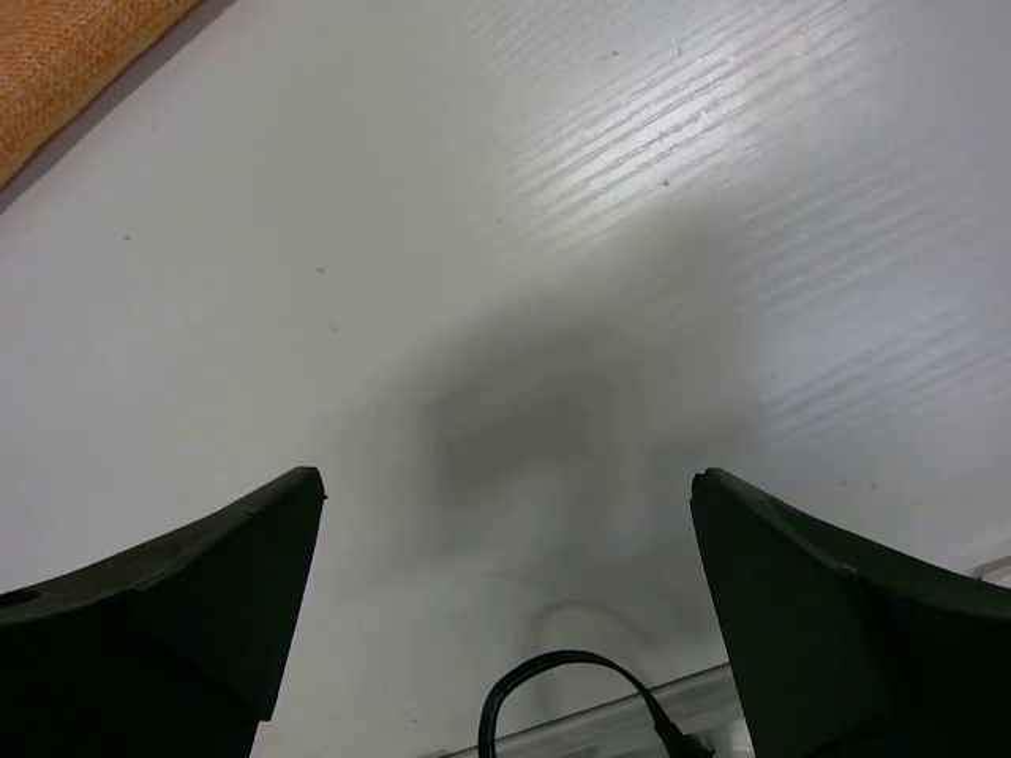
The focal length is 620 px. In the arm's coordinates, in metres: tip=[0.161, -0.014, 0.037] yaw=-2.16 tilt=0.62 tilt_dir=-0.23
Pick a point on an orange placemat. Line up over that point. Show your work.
Orange placemat: pixel (65, 48)
Going straight down, the gripper lands at: (550, 404)
Gap right in the picture ≈ -0.144 m
Gap up in the picture ≈ 0.109 m
Picture right, in the arm's axes = (cos(yaw), sin(yaw)) = (cos(-2.16), sin(-2.16)) = (-0.556, -0.831)
Picture up, in the arm's axes = (-sin(yaw), cos(yaw)) = (0.831, -0.556)
Move = gap right × picture right + gap up × picture up = -0.144 × (-0.556, -0.831) + 0.109 × (0.831, -0.556) = (0.171, 0.059) m
Target = tip + move = (0.161, -0.014) + (0.171, 0.059) = (0.332, 0.045) m
Distance to move = √(0.171² + 0.059²) = 0.181 m
Lined up to begin with (within 0.02 m)? 0.181 ≥ 0.02, so no
